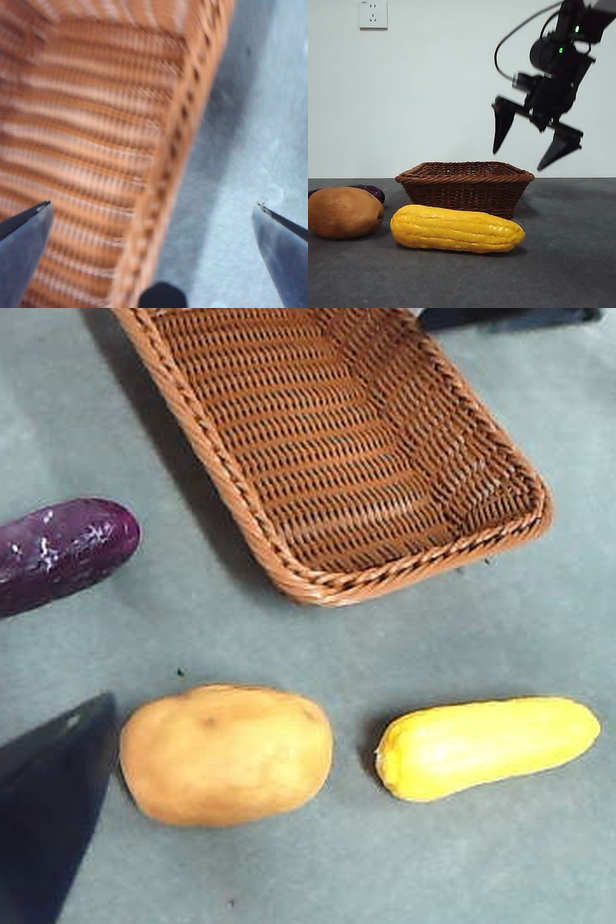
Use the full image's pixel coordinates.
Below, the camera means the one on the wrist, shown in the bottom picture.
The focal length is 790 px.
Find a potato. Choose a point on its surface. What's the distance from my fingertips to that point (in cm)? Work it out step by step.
Where the fingertips would meet: pixel (385, 715), depth ≈ 13.3 cm
Potato: pixel (228, 753), depth ≈ 32.5 cm
Forward = object depth − fingertip depth = 32.5 − 13.3 = 19.2 cm
Right of the fingertips ≈ -6.5 cm
Down from the fingertips ≈ 5.4 cm
Straight-line distance = √(forward² + right² + down²) = √(19.2² + (-6.5)² + 5.4²) = 21.0 cm
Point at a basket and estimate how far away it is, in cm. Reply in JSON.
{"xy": [321, 398], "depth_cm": 55.2}
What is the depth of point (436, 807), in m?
0.405
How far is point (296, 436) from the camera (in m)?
0.522
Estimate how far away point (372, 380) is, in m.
0.569
